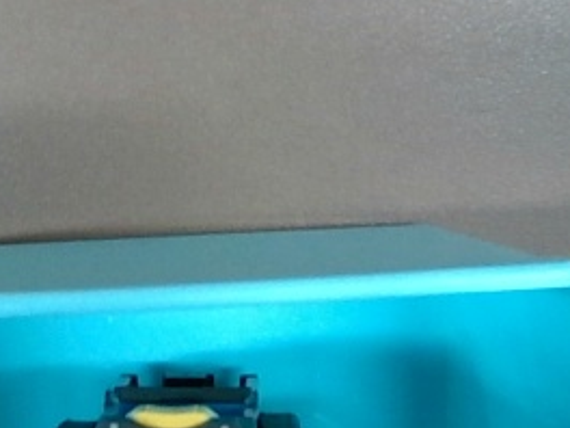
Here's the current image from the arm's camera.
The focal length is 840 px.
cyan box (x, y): x=547, y=364
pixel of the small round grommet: no small round grommet in this image
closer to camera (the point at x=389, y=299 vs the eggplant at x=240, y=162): not in frame
